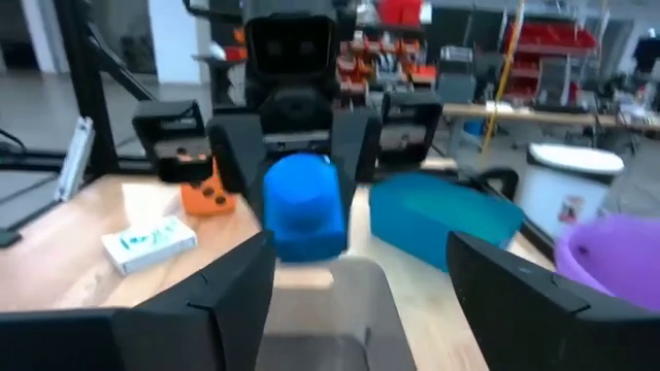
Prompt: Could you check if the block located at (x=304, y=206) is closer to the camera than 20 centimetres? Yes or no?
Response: Yes.

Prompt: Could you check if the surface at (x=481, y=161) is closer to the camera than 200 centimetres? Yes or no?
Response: No.

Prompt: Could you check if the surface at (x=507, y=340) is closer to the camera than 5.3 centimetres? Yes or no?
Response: No.

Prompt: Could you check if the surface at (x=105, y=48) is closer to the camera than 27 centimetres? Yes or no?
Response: No.

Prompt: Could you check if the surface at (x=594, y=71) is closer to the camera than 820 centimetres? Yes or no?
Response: Yes.

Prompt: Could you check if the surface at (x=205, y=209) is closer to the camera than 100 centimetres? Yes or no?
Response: Yes.

